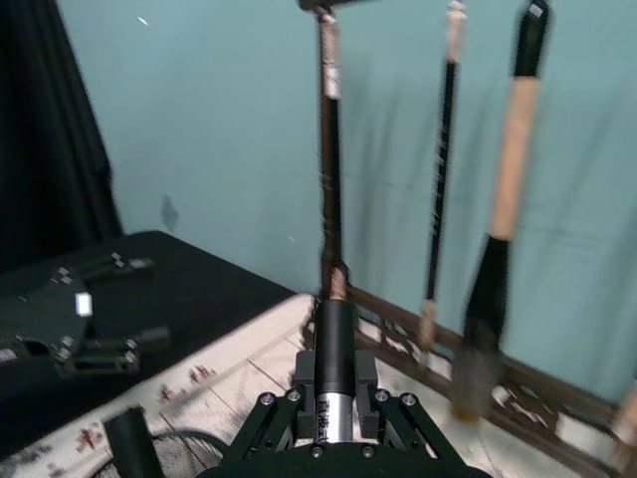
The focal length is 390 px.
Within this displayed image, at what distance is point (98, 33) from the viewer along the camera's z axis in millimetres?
720

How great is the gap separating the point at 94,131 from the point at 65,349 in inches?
28.66

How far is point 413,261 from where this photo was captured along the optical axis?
0.426 m

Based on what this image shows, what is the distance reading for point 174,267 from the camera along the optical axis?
0.647 m

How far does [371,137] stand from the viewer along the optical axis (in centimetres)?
40.9

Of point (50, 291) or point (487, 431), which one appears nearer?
point (50, 291)

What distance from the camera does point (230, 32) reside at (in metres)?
0.498

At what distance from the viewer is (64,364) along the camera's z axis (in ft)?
0.889

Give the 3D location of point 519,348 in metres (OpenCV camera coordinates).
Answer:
(0.196, 0.105, 0.376)

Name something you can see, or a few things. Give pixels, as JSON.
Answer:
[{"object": "silver band", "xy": [335, 418]}]

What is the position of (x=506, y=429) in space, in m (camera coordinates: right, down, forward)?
(0.134, 0.134, 0.273)

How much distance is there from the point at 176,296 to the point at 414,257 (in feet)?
1.122

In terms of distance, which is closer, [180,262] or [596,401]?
[596,401]

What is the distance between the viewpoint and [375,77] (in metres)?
0.383

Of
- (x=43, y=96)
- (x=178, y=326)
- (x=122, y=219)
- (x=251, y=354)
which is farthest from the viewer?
(x=122, y=219)

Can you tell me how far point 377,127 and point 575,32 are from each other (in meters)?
0.178

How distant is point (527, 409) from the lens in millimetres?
263

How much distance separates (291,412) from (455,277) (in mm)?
299
